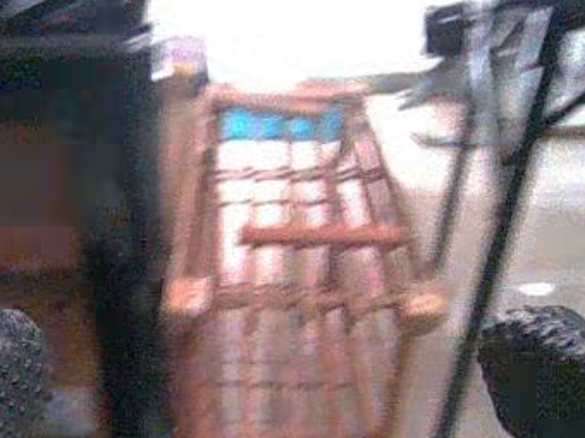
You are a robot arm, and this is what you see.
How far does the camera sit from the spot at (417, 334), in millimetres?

658

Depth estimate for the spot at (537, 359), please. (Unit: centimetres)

9.3

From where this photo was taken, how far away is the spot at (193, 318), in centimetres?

61.4

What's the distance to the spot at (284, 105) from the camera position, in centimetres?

100.8

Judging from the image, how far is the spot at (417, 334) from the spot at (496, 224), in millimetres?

181

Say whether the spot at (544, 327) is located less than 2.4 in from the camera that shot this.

No.

